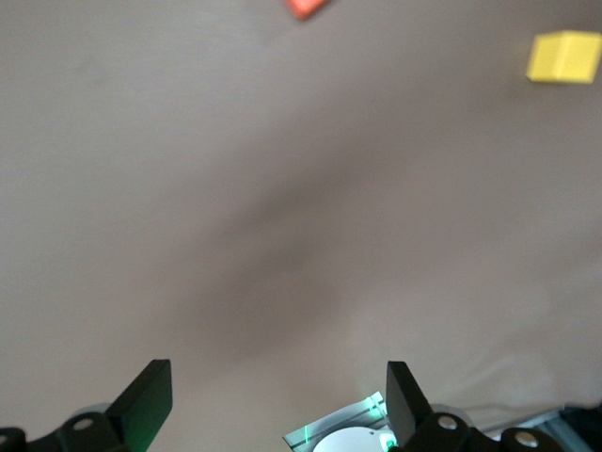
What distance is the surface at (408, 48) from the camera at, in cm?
44.5 cm.
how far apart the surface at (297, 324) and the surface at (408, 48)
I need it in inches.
16.4 in.
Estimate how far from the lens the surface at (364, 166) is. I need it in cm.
49.3 cm.
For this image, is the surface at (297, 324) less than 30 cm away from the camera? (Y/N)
N.
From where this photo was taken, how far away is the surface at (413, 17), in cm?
43.2 cm.
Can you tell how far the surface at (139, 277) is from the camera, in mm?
511 mm.
